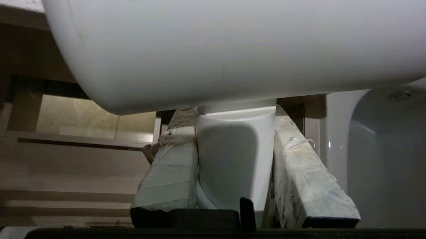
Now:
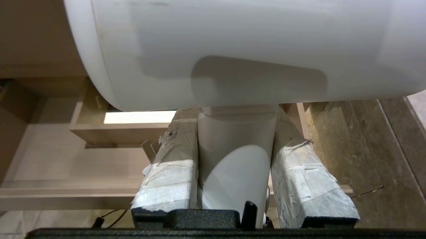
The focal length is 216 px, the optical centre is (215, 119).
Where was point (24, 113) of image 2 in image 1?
out of view
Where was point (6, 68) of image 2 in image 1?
out of view
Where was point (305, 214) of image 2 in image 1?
on the gripper
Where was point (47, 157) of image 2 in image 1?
out of view
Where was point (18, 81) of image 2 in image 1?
out of view
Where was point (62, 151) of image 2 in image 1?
out of view
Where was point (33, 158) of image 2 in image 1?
out of view
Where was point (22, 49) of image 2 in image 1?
out of view
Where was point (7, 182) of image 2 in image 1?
out of view
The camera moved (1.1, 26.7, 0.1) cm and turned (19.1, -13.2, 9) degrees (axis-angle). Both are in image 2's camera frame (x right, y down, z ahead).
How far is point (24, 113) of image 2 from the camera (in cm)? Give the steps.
Same point in image 1: out of view, so can't triangulate
Depth ≈ 61.3 cm
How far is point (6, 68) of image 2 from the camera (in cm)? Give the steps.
Same point in image 1: out of view, so can't triangulate
Depth ≈ 55.5 cm
